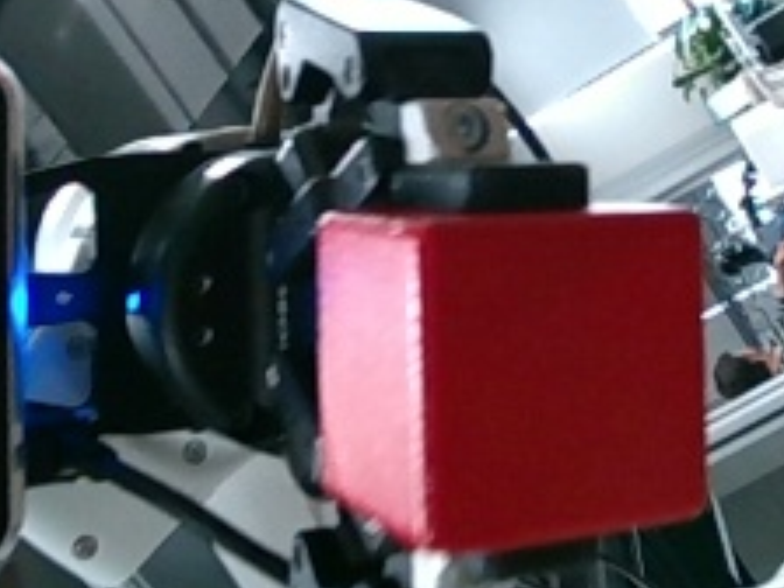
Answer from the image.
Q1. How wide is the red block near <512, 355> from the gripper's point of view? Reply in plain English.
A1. Close to 6.6 centimetres.

